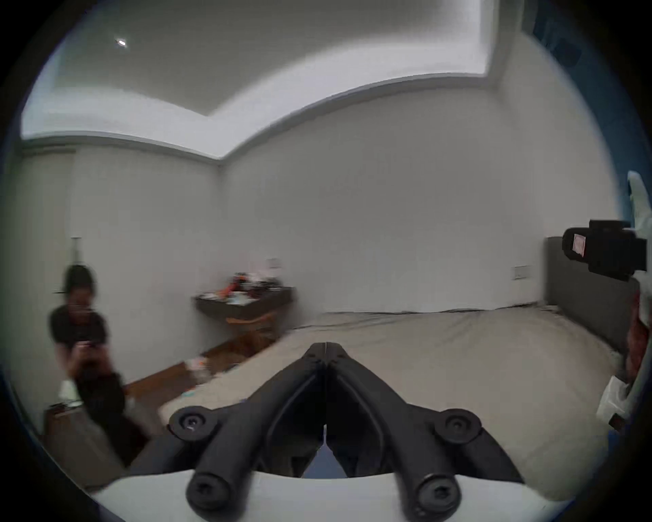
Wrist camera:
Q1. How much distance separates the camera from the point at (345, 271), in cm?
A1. Maybe 162.8 centimeters.

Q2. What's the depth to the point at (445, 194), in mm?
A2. Its depth is about 1188 millimeters.

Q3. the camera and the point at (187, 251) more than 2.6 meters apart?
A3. Nope

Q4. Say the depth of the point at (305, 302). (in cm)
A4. Approximately 185.2 centimeters.

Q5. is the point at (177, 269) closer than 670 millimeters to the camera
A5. Nope

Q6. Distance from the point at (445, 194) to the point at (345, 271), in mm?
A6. I get 1009 millimeters.

